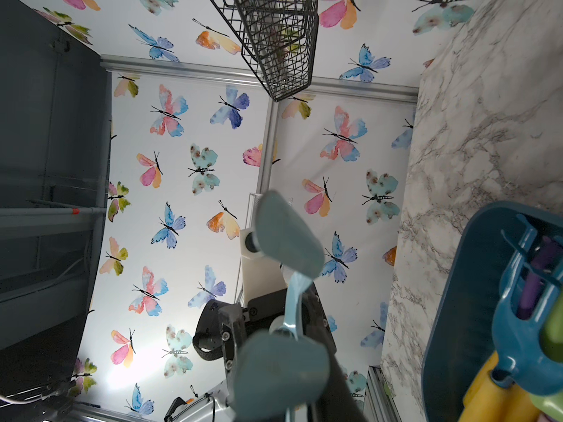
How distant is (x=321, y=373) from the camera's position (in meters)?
0.067

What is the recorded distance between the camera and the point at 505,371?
0.191m

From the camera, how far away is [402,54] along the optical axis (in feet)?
1.692

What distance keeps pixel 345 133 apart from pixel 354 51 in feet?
0.659

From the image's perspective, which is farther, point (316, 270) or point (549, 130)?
point (549, 130)

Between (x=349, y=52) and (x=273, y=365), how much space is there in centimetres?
63.5

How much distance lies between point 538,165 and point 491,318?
0.157 meters

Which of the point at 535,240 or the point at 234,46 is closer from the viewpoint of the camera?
the point at 535,240

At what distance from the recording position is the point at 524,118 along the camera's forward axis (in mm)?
253

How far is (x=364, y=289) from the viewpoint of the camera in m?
0.687

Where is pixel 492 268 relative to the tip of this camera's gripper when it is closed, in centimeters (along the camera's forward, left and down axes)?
(13.9, -21.2, 0.5)

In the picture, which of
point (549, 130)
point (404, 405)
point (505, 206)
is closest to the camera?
point (505, 206)

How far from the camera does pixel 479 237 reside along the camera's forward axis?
0.750 ft

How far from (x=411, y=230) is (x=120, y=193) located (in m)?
0.894

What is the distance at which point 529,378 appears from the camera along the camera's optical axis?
0.165 meters

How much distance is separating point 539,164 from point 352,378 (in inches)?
27.42

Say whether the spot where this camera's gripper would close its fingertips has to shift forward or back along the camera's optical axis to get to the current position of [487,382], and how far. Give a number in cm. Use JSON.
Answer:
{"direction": "forward", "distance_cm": 10.6}

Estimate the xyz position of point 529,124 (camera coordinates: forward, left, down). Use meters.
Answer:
(0.247, -0.272, -0.088)

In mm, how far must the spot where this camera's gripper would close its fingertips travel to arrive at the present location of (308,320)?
49

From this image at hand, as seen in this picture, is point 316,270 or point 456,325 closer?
point 316,270

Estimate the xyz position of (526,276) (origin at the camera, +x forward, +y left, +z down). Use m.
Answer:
(0.192, -0.208, 0.052)

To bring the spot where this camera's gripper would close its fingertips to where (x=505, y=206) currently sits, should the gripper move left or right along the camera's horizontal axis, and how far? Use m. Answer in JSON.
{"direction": "right", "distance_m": 0.179}

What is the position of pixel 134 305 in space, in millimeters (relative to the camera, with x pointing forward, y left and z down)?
(816, 492, 297)

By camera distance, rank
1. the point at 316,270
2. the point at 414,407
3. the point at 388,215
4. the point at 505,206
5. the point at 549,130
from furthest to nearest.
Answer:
the point at 388,215 > the point at 414,407 > the point at 549,130 > the point at 505,206 > the point at 316,270

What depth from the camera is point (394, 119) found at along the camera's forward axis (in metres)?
0.661

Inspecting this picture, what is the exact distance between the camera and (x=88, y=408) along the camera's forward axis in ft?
2.617

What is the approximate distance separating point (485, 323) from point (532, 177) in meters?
0.153
